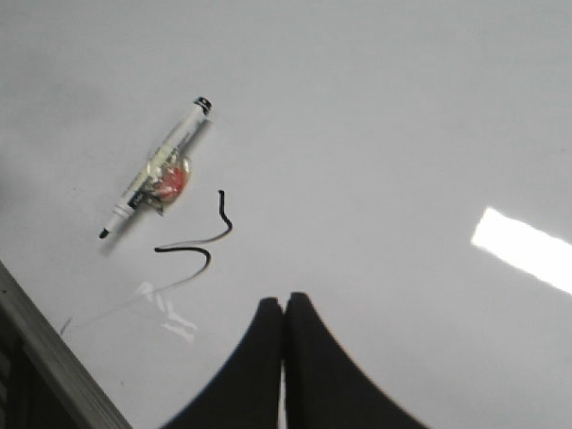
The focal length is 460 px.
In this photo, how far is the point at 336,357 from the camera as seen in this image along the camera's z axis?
8.5 cm

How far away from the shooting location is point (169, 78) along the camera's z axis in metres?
0.430

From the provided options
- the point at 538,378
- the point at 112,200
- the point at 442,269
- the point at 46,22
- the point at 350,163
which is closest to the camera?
the point at 538,378

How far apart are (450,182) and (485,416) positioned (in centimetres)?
14.2

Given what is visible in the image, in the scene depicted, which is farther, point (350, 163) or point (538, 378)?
point (350, 163)

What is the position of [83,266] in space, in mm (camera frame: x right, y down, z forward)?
(-157, 41, 363)

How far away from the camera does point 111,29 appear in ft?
1.598

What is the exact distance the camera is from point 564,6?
1.138 ft

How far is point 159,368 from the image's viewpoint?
0.310 m

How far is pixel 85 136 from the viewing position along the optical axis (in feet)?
1.402

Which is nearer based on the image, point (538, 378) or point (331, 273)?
point (538, 378)

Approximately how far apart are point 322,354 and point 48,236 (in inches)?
14.29

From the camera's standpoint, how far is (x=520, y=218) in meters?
0.287

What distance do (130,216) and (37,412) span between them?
15.0 centimetres

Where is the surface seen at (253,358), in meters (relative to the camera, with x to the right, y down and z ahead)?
(-0.006, 0.026, 0.084)

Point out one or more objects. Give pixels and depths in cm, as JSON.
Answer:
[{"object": "squiggle", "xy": [228, 229], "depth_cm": 34.2}]

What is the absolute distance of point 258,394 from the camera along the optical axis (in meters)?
0.073

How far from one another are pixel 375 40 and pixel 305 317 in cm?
33.6
